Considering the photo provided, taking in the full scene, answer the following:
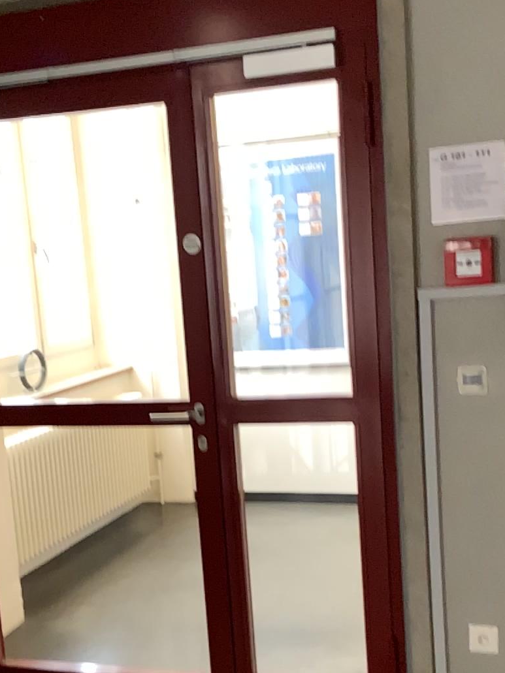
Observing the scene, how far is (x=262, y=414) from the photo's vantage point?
3.43 metres

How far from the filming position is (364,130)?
3076 mm

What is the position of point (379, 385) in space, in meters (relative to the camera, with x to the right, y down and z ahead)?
(0.39, 0.15, 3.17)

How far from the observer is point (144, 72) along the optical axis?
11.1 feet

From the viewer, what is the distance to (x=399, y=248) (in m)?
3.10

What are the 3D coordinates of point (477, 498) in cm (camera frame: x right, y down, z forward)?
(69, 49, 315)

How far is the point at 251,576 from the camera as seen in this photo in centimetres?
479

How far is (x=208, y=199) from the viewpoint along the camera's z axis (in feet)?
11.1

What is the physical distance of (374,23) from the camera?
121 inches

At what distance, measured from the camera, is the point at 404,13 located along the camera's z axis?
3.05 m

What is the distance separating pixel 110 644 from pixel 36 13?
2388mm

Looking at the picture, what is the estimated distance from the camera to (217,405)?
3.38 metres

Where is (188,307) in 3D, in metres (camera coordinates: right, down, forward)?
(-0.21, -0.09, 3.39)
